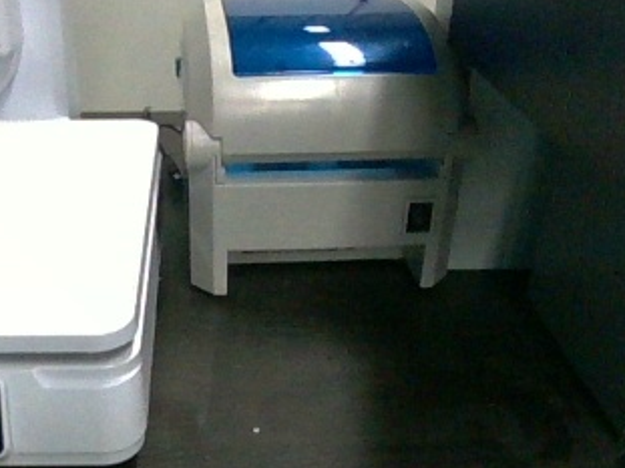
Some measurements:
<question>I need to know if the spot located at (382, 408) is closer than 25 cm to the camera. Format: JSON</question>
<answer>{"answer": false}</answer>
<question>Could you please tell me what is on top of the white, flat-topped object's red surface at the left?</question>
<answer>Its top is white, not red, and looks empty.</answer>
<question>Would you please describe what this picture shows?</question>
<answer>A pale machine with a shiny, curved top stands on a dark surface, with part of a white, flat-topped object at the left and a dark panel at the right.</answer>
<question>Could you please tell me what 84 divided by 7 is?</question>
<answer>84 divided by 7 is 12.</answer>
<question>What is the true 3D distance from the surface at (521, 17) to the spot located at (382, 408)? Use centimetres. Format: JSON</question>
<answer>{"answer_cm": 21.1}</answer>
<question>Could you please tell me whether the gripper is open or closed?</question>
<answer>No gripper is visible.</answer>
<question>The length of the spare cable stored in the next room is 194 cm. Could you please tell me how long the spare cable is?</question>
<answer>The spare cable is 194 cm long.</answer>
